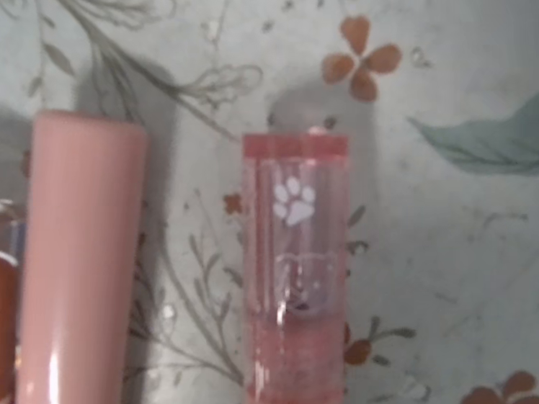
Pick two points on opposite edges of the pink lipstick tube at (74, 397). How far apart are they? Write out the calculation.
Actual span ~ 1.6 cm
Endpoints: (16, 393), (119, 401)
Apparent span = sqrt((119 - 16)**2 + (401 - 393)**2) = 103 px
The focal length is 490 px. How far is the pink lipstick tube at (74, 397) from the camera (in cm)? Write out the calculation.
Depth = focal length * actual span / apparent span = 490 * 1.6 / 103 = 7.6 cm
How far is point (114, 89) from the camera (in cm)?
8.2
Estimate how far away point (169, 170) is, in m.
0.085
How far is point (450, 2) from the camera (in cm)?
7.9
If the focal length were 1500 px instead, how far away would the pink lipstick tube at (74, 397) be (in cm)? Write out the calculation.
Depth = focal length * actual span / apparent span = 1500 * 1.6 / 103 = 23.3 cm
